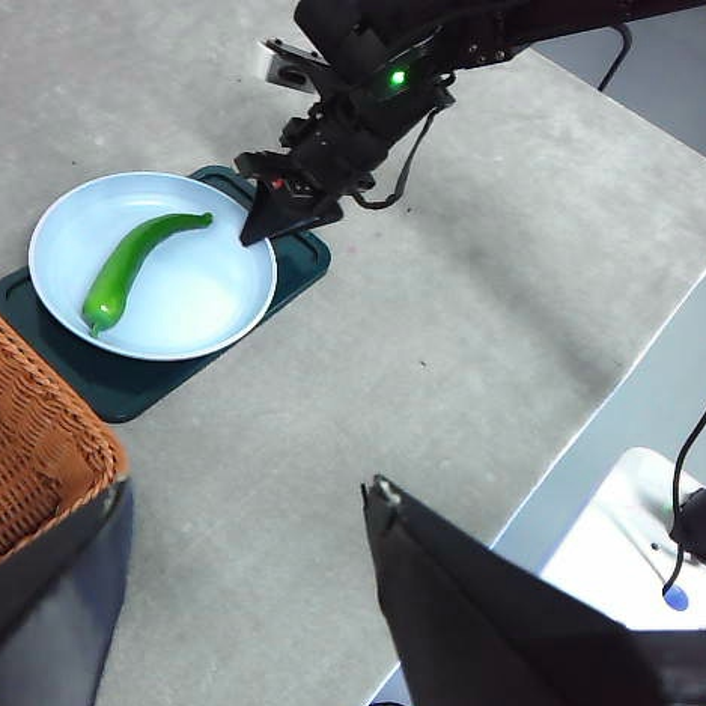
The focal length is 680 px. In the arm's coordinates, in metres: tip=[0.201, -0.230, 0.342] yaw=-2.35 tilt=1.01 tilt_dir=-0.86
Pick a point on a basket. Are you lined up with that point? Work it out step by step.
Basket: at (47, 407)
Spot straight below the gripper: below the picture
Offset right in the picture: about -0.099 m
Offset up in the picture: about 0.186 m
Picture right, in the arm's axes = (cos(yaw), sin(yaw)) = (cos(-2.35), sin(-2.35)) = (-0.703, -0.711)
Picture up, in the arm's axes = (-sin(yaw), cos(yaw)) = (0.711, -0.703)
Move = offset right * picture right + offset up * picture up = -0.099 * (-0.703, -0.711) + 0.186 * (0.711, -0.703) = (0.202, -0.060) m
Goal = tip + move = (0.201, -0.230) + (0.202, -0.060) = (0.403, -0.290) m
Distance to move = sqrt(0.202^2 + (-0.060)^2) = 0.211 m
Lined up (within 0.02 m)? 0.211 >= 0.02, so no
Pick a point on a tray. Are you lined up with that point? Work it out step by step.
Tray: at (115, 389)
Spot straight below the gripper: below the picture
Offset right in the picture: about -0.064 m
Offset up in the picture: about 0.237 m
Picture right, in the arm's axes = (cos(yaw), sin(yaw)) = (cos(-2.35), sin(-2.35)) = (-0.703, -0.711)
Picture up, in the arm's axes = (-sin(yaw), cos(yaw)) = (0.711, -0.703)
Move = offset right * picture right + offset up * picture up = -0.064 * (-0.703, -0.711) + 0.237 * (0.711, -0.703) = (0.213, -0.121) m
Goal = tip + move = (0.201, -0.230) + (0.213, -0.121) = (0.414, -0.351) m
Distance to move = sqrt(0.213^2 + (-0.121)^2) = 0.245 m
Lined up (within 0.02 m)? 0.245 >= 0.02, so no
